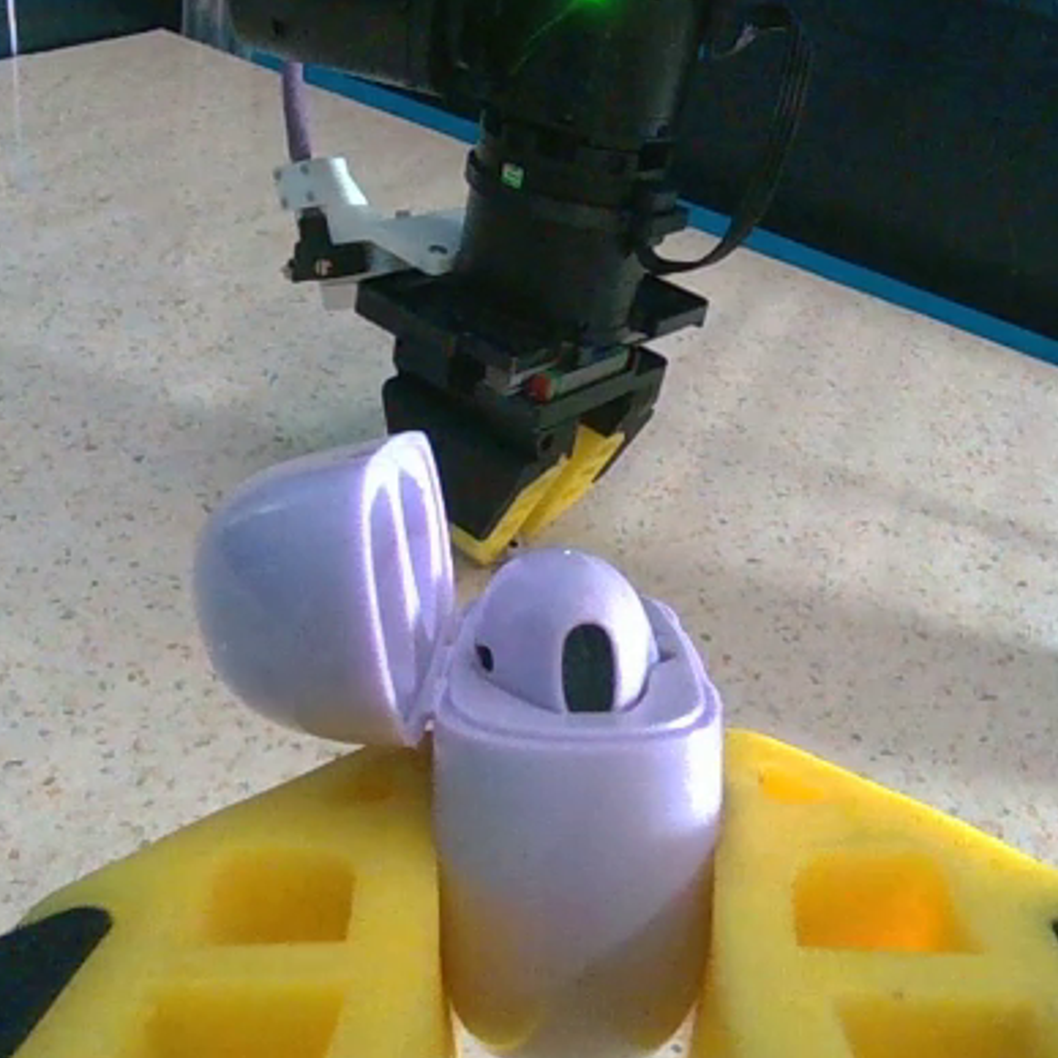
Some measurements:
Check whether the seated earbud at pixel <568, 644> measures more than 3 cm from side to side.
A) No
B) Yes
A
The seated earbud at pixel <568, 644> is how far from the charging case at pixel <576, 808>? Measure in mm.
10 mm
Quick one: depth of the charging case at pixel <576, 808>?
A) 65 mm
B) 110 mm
A
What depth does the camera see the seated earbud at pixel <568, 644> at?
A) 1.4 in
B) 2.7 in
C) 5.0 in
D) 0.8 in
B
